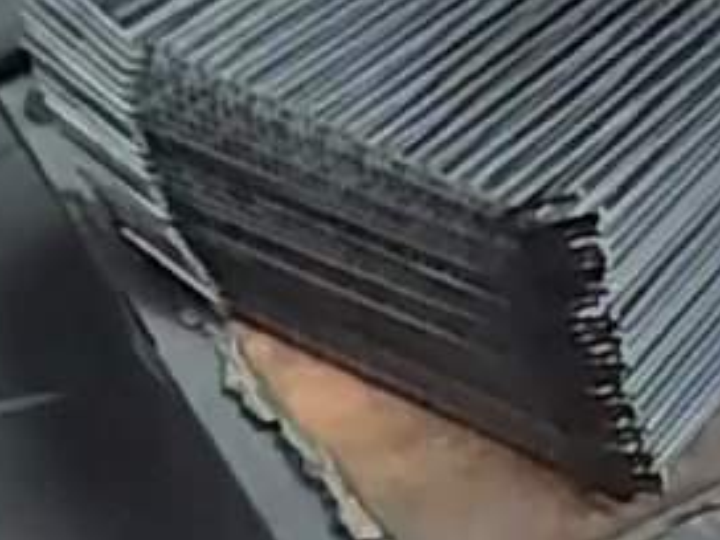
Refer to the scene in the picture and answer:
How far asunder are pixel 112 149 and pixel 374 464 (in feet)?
0.563

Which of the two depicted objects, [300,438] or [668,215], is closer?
[668,215]

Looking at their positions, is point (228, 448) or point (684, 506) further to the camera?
point (228, 448)

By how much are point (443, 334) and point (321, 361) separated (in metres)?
0.100

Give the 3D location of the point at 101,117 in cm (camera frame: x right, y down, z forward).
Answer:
(-10.5, -6.2, 69.2)

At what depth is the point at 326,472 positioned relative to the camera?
68.0cm

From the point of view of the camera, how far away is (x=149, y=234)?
73.7cm

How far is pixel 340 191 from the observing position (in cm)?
62.8

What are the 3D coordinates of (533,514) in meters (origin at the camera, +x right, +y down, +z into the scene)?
(0.068, 0.097, 0.641)

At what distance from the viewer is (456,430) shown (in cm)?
67.7

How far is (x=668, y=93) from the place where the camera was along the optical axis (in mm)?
639

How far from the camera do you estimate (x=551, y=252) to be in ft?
1.847

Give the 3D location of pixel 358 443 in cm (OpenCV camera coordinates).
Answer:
(-0.1, 7.3, 68.8)

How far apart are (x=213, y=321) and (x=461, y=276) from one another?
0.185 meters

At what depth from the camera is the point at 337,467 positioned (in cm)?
68.0

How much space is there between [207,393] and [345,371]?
0.070 m

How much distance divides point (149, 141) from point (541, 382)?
0.196m

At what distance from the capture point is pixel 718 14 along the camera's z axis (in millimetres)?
656

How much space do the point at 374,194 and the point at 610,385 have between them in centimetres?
11.5

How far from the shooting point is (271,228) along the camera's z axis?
674 millimetres
